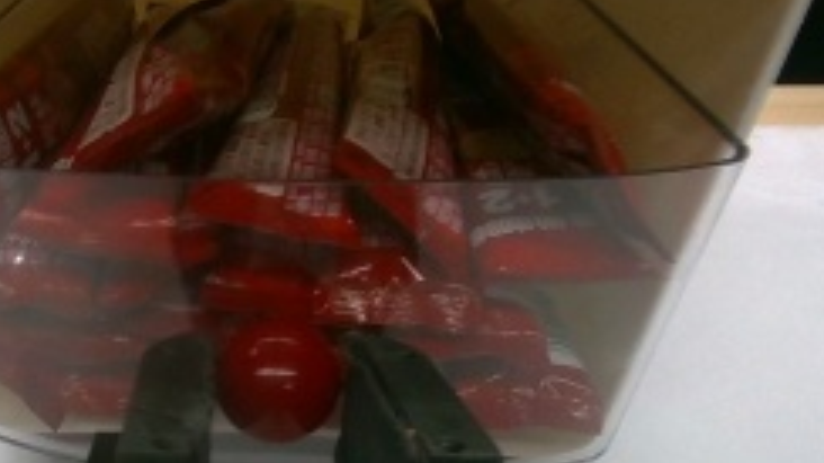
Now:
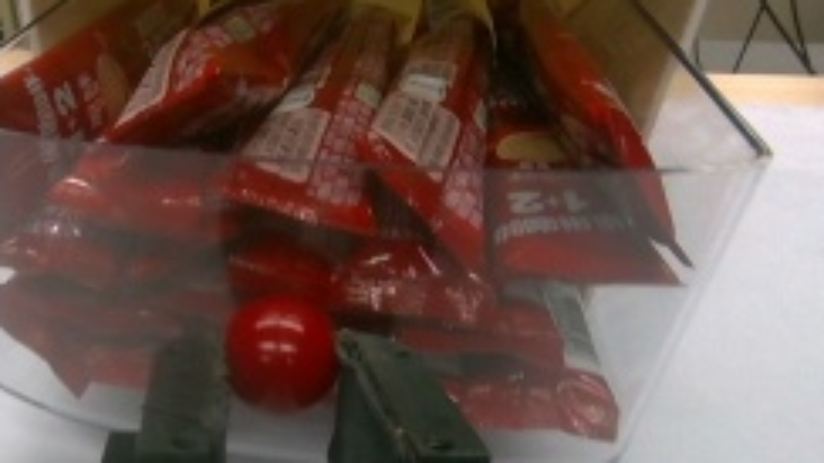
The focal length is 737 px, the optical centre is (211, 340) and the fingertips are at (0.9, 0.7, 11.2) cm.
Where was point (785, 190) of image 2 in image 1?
[764, 226]
